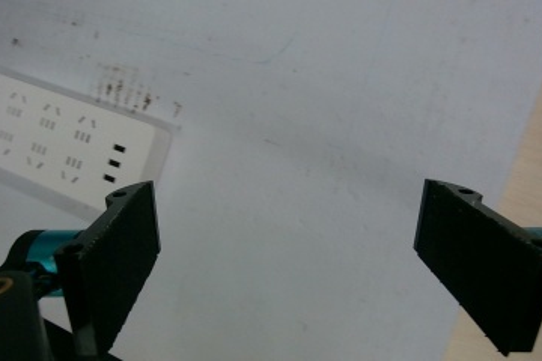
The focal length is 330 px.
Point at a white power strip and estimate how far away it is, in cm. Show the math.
Position in the image: (80, 148)
Endpoints: (46, 187), (76, 96)
Apparent span = √((76 - 46)² + (187 - 96)²) = 96 px
Actual span ≈ 9.0 cm
Distance from the camera = focal length · actual span / apparent span = 330 · 9.0 / 96 = 30.9 cm
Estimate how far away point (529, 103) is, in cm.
24.4
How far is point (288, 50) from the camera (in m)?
0.288
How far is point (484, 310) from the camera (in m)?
0.077
